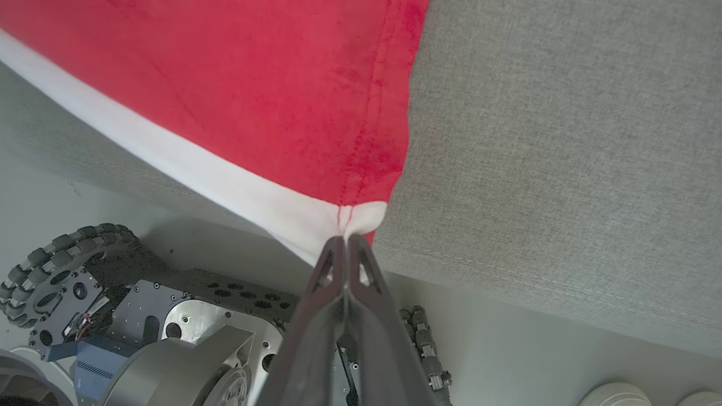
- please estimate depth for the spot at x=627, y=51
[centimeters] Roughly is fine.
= 16
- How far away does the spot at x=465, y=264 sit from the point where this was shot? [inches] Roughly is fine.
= 7
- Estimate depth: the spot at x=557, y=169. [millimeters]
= 167
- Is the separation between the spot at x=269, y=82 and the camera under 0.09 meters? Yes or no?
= No.
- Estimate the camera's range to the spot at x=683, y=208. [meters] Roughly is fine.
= 0.16
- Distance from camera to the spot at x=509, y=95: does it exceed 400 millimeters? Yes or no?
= No.
